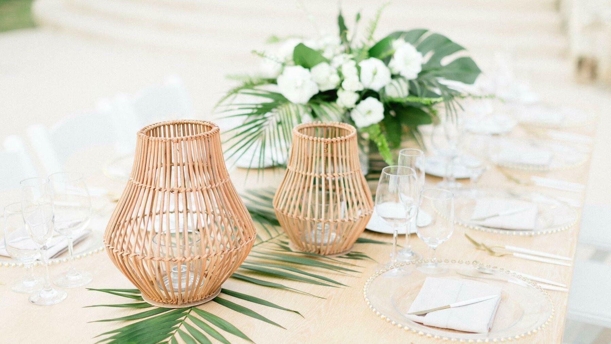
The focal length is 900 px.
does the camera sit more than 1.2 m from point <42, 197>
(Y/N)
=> Y
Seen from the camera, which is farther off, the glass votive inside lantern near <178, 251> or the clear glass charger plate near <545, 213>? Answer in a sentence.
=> The clear glass charger plate, it's more distant.
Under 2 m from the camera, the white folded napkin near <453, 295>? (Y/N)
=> Y
